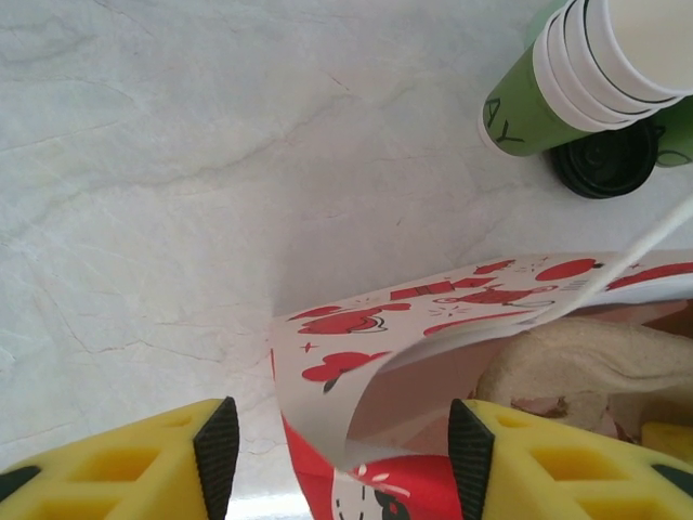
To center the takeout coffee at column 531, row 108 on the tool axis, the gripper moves 13.6 cm to the right and 3.8 cm up.
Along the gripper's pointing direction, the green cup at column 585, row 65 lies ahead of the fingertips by 20.2 cm.
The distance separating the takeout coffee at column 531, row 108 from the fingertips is 28.8 cm.
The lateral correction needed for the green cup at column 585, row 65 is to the right.
